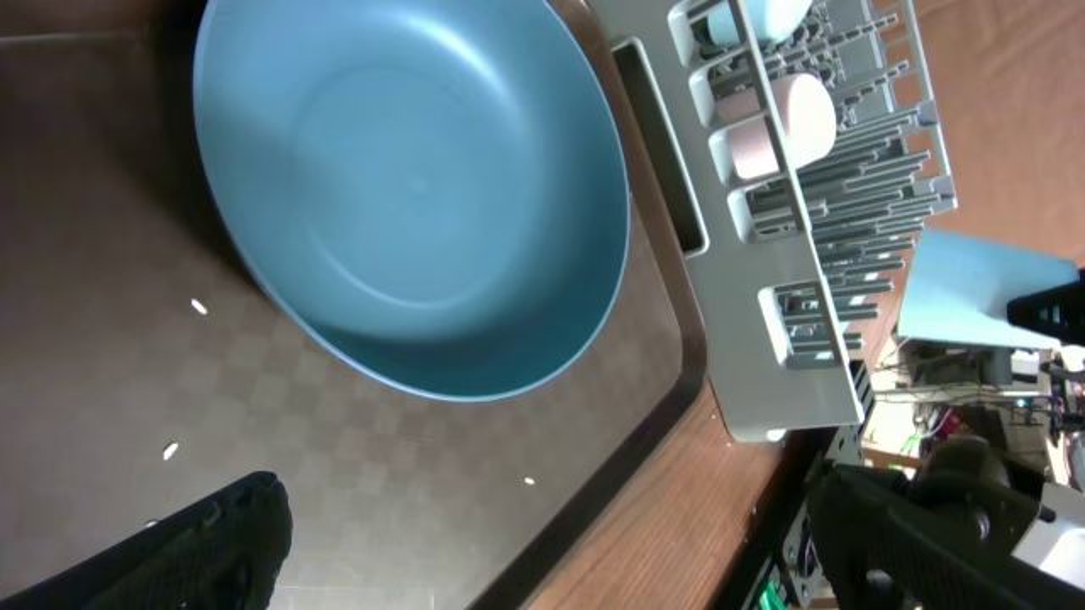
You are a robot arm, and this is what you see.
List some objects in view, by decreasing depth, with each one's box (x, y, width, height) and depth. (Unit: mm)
1. gray dish rack: [593, 0, 363, 442], 358 mm
2. pink cup: [717, 73, 119, 107], 354 mm
3. light blue cup: [193, 0, 438, 402], 270 mm
4. brown tray: [0, 0, 705, 608], 183 mm

